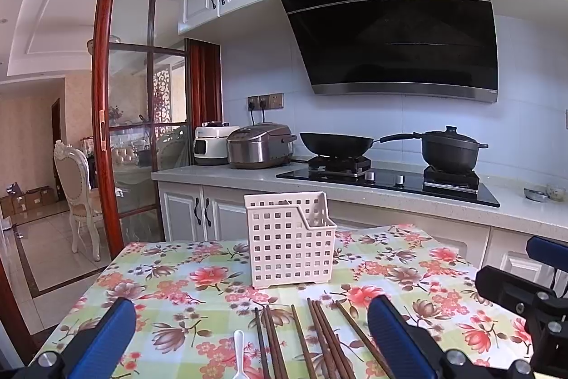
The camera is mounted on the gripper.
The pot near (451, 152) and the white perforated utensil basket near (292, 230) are 708 millimeters apart.
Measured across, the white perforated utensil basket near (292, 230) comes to 142 millimeters.
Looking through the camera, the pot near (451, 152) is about 739 millimeters away.
